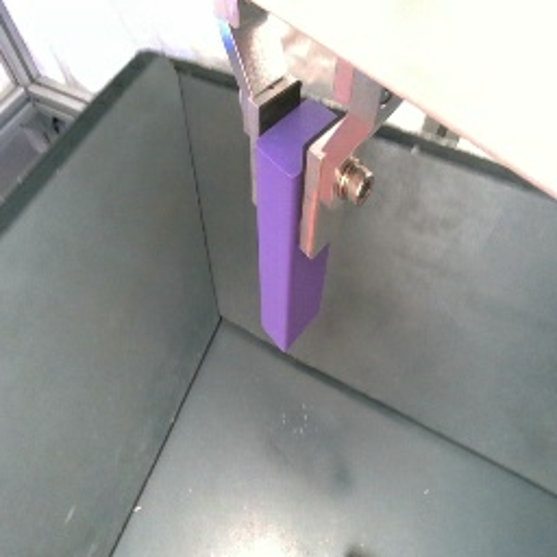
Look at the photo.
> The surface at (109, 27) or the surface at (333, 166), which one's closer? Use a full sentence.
Of the surface at (333, 166) and the surface at (109, 27), nearest the camera position is the surface at (333, 166).
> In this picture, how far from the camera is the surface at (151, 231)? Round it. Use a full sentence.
Measured from the camera, the surface at (151, 231) is 37 cm away.
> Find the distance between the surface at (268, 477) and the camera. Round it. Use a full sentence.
Seen from the camera, the surface at (268, 477) lies at a depth of 35 cm.
